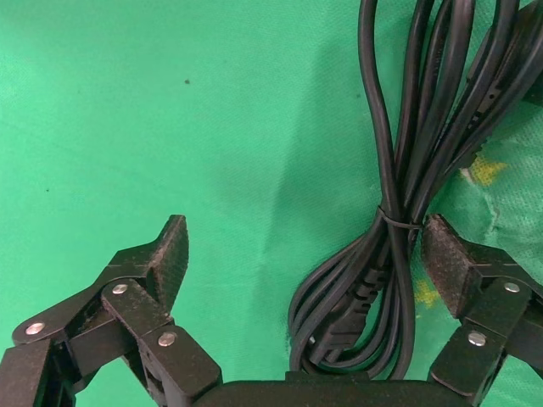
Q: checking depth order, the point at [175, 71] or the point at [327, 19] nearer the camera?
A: The point at [327, 19]
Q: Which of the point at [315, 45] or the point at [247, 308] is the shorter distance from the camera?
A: The point at [315, 45]
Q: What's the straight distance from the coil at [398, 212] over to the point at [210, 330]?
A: Roughly 14.2 centimetres
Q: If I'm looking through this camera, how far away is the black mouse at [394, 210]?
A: No black mouse in view
